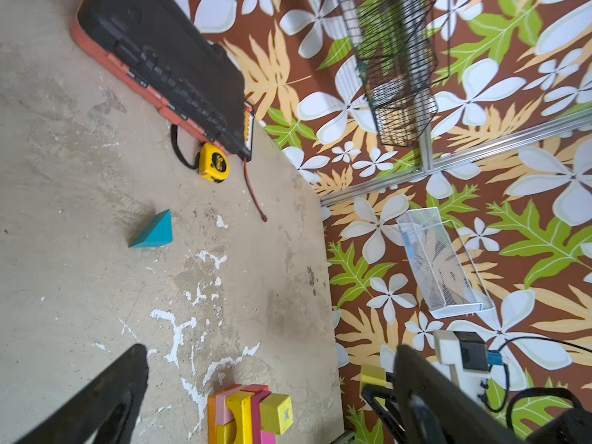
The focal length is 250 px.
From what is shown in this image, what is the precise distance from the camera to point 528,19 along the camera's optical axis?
546 mm

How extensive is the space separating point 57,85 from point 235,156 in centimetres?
31.1

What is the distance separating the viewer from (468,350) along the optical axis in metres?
0.30

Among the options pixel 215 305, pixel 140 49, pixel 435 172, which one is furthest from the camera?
pixel 435 172

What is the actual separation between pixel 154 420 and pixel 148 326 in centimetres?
9.2

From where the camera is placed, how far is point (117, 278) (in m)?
0.26

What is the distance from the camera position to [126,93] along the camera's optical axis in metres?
0.31

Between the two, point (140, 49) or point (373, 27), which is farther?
point (373, 27)

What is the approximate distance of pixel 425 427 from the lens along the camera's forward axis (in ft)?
0.28

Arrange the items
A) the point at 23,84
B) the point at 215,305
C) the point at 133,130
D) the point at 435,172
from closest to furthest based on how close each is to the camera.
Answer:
the point at 23,84 → the point at 133,130 → the point at 215,305 → the point at 435,172

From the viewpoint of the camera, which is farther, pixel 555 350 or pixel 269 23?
pixel 555 350

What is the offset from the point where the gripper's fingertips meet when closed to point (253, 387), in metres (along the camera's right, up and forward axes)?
(-0.050, -0.167, 0.255)

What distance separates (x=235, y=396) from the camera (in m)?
0.32

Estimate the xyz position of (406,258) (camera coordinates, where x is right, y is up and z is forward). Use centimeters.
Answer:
(35.8, -11.3, 86.7)

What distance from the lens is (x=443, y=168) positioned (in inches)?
35.82

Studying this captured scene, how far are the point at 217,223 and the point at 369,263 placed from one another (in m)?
0.65

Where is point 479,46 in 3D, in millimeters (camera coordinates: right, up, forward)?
(395, 356, 581)

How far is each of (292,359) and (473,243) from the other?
0.62m

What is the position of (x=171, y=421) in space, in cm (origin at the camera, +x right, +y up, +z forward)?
(-14.5, -21.6, 27.7)

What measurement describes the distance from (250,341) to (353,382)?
527 mm

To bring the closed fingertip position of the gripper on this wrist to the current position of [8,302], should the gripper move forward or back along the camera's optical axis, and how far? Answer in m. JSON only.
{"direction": "forward", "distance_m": 0.083}

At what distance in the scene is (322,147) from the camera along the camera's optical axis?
0.82 metres

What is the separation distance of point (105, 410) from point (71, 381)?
0.21m

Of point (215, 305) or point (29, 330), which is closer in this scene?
point (29, 330)

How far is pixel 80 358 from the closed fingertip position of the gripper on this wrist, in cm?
23.2

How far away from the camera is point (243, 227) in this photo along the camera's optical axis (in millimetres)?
491

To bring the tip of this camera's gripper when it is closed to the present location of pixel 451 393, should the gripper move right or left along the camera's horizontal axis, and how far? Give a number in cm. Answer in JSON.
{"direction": "right", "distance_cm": 5.4}
